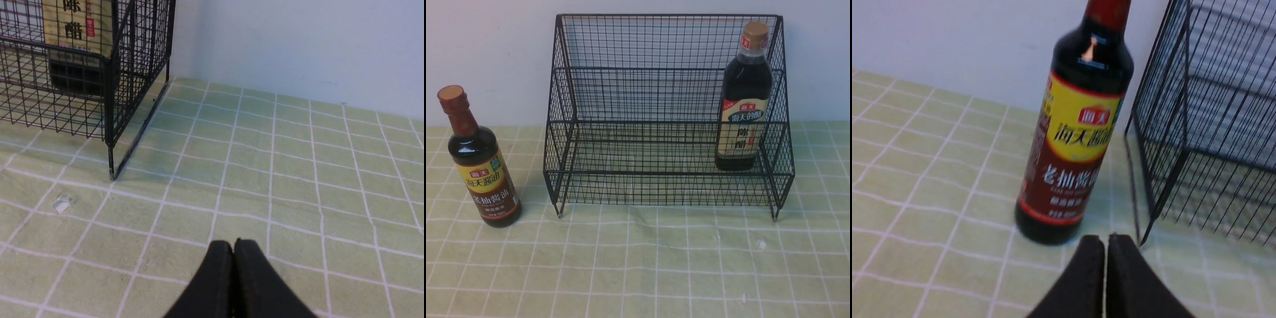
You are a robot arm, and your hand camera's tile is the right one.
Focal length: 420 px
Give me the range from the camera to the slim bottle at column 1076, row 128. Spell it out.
Twelve inches

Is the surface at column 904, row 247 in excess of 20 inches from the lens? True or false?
False

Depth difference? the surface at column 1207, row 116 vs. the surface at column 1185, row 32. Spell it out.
Seven inches

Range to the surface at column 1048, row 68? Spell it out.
Twenty-two inches

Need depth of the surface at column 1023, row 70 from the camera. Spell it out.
Twenty-two inches

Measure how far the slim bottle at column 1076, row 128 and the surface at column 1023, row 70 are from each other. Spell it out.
Eleven inches

